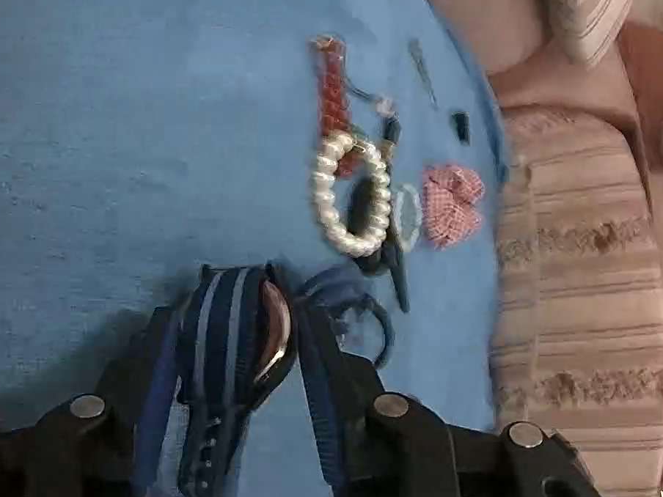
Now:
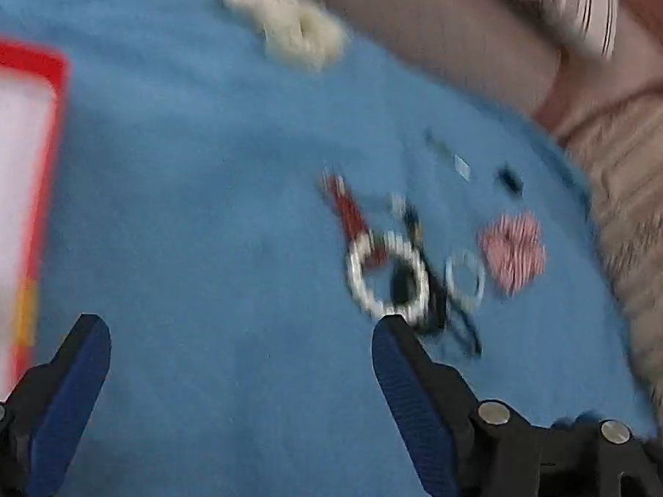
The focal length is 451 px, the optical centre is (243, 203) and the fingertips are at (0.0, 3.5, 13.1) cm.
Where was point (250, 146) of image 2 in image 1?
out of view
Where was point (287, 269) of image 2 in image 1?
[257, 139]
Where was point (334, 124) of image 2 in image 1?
out of view
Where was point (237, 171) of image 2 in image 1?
out of view
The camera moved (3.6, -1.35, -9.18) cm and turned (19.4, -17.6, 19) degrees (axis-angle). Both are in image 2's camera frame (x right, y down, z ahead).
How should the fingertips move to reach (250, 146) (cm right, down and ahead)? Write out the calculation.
Same point in image 1: out of view, so can't triangulate
Depth by eye ≈ 29.2 cm
Right of the camera = (x - centre x) · depth / focal length = (250 - 243) · 29.2 / 451 = 0.5 cm
Down from the camera = (y - centre y) · depth / focal length = (146 - 203) · 29.2 / 451 = -3.7 cm
From the fingertips = (right, down, depth) - fingertips = (0.5, -3.7, 29.2) - (0.0, 3.5, 13.1) = (0.5, -7.2, 16.1) cm
Would the fingertips close on that exact spot? no
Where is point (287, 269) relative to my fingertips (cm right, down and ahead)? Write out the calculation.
Same point in image 1: (257, 139)
Lens distortion: small
Corrected for the turn = (257, 139) rotated by (-19.4, 17.6, -19) degrees = (404, 267)
Parallax in x = 404 - 287 = 117 px
Pixels from centre = 404 - 243 = 161 px
Depth = (focal length · move right - pixels from centre · move ahead) / parallax = (451 · 3.6 - 161 · (-9.18)) / 117 = (1623.6 - (-1477.98)) / 117 = 3101.58 / 117 = 26.5 cm
Right of the camera = (x - centre x) · depth / focal length = (287 - 243) · 26.5 / 451 = 2.6 cm
Down from the camera = (y - centre y) · depth / focal length = (269 - 203) · 26.5 / 451 = 3.9 cm
From the fingertips = (right, down, depth) - fingertips = (2.6, 3.9, 26.5) - (0.0, 3.5, 13.1) = (2.6, 0.4, 13.4) cm
Would the fingertips close on that exact spot? no
